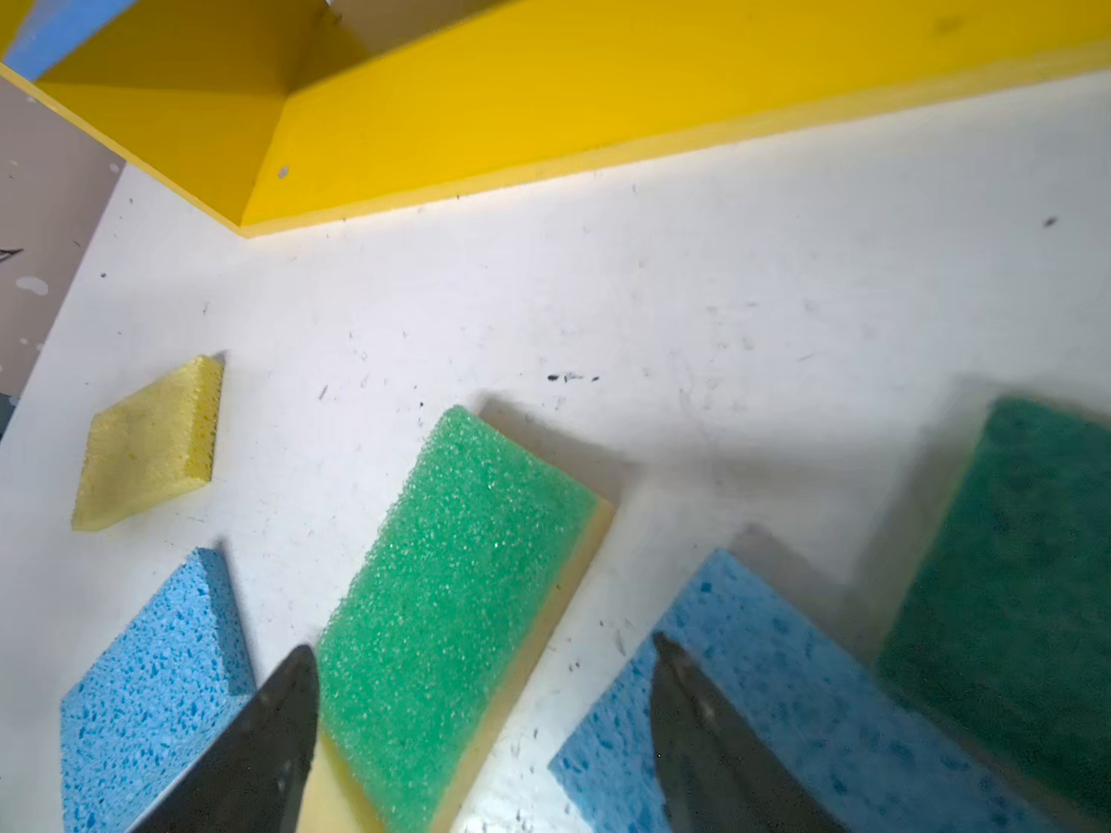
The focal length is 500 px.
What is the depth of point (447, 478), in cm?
18.2
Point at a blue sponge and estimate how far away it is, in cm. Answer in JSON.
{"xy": [168, 686], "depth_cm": 23.3}
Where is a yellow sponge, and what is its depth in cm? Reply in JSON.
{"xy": [153, 438], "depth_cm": 30.8}
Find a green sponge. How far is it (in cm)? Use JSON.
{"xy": [445, 618], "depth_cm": 16.4}
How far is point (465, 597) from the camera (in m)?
0.16
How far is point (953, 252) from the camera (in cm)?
14.5
